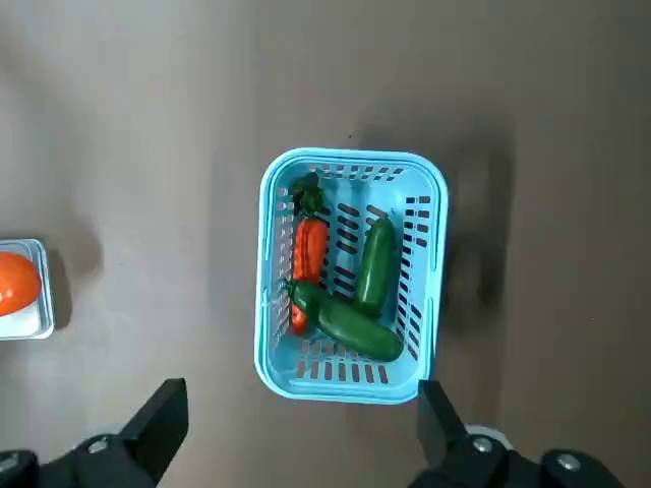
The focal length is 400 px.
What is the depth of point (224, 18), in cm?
54.3
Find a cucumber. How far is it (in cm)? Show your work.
Pixel: (344, 324)
Edges: (331, 338), (350, 306)
Size in pixels = sqrt((350 - 331)^2 + (338 - 306)^2) = 37 px
Real size: about 4.9 cm
Distance = focal length * real size / size in pixels = 400 * 4.9 / 37 = 53.0 cm
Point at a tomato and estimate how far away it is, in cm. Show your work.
Pixel: (18, 275)
Edges: (20, 255), (20, 309)
Size in pixels = 309 - 255 = 54 px
Real size: about 7.1 cm
Distance = focal length * real size / size in pixels = 400 * 7.1 / 54 = 52.6 cm
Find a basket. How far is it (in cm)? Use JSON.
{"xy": [367, 185], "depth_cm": 56.3}
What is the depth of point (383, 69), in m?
0.546
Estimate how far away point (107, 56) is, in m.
0.552
